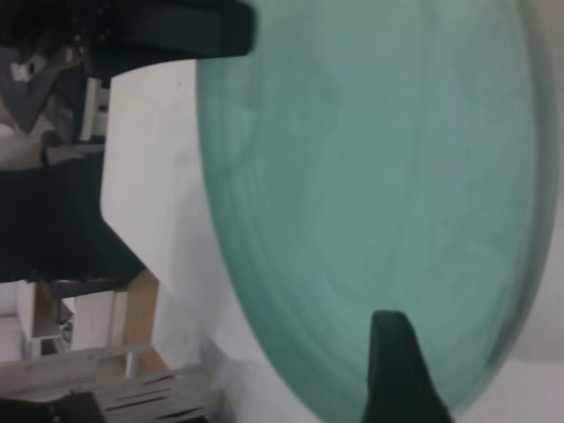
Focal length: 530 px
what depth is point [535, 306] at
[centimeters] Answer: 26.7 cm or so.
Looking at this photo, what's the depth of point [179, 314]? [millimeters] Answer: 588 mm or so.
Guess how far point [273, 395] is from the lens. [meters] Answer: Somewhere near 0.442 m.
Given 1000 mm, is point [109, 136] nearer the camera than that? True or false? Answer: True
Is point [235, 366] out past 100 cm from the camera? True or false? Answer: False
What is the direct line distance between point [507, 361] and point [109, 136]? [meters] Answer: It comes to 0.620 m.
